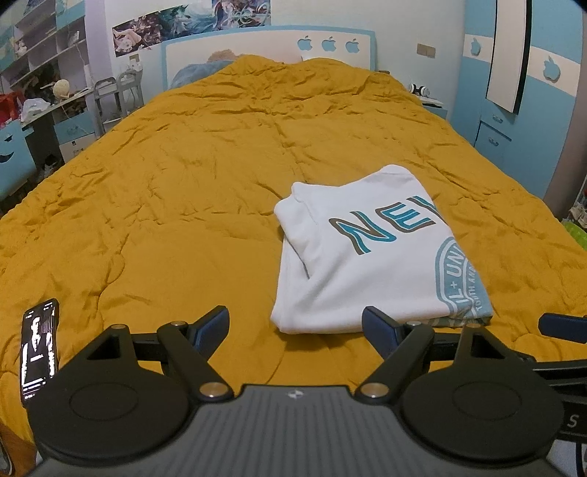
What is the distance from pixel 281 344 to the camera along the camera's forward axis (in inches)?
10.49

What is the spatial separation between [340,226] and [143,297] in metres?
0.28

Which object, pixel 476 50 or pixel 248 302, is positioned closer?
pixel 248 302

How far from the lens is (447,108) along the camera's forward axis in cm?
194.8

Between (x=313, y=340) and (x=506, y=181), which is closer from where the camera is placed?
(x=313, y=340)

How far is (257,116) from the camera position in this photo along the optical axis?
998mm

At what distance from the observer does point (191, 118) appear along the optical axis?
105.8 centimetres

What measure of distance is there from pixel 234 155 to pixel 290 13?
5.527 feet

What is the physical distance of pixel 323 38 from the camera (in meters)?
1.58

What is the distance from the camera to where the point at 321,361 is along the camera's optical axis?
0.25 metres

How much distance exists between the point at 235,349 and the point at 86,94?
88.09 inches

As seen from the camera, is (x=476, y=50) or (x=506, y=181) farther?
(x=476, y=50)

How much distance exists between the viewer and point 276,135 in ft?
2.63

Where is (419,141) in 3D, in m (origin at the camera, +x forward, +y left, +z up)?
(0.767, -0.401, 0.327)

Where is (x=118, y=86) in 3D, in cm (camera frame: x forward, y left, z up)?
(138.5, 122.9, 110.9)

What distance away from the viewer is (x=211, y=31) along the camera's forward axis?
154.4cm

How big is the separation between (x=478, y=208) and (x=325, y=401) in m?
0.59

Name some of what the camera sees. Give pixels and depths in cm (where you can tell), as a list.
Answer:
- mustard quilt (183, 184): 56.6 cm
- phone (39, 350)
- folded white t-shirt (371, 257): 32.2 cm
